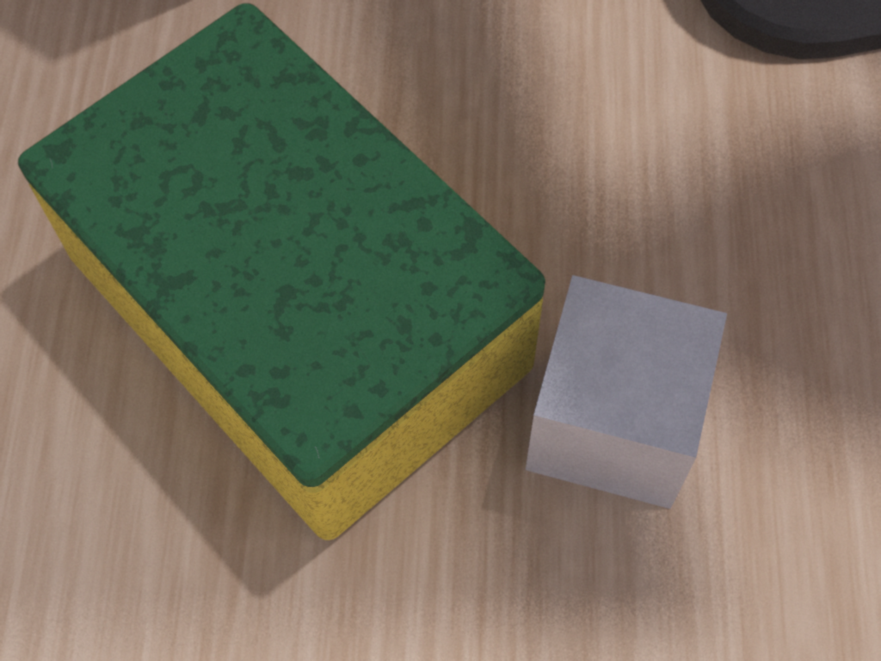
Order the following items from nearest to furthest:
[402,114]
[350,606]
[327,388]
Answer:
[327,388] → [350,606] → [402,114]

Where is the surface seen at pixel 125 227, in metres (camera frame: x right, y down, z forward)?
(-0.058, -0.019, 0.235)

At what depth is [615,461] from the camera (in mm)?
238

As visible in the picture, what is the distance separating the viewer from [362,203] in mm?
237

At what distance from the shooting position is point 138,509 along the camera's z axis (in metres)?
0.253

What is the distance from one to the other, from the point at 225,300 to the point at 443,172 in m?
0.076

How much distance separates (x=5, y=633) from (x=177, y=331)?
0.070m

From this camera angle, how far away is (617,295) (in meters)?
0.239

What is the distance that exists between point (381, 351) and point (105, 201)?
0.199 ft

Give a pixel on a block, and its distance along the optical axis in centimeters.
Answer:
[625,392], 23.1 centimeters

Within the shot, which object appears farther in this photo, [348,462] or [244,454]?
[244,454]

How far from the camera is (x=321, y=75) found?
250mm

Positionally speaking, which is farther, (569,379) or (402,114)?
(402,114)

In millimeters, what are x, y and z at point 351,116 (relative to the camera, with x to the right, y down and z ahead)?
(-17, -41, 246)

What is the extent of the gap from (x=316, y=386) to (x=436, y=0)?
12.5 cm

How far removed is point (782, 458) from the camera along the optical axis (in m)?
0.256

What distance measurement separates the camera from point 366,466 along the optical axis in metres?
0.230

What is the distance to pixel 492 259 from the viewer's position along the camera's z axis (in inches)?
9.13
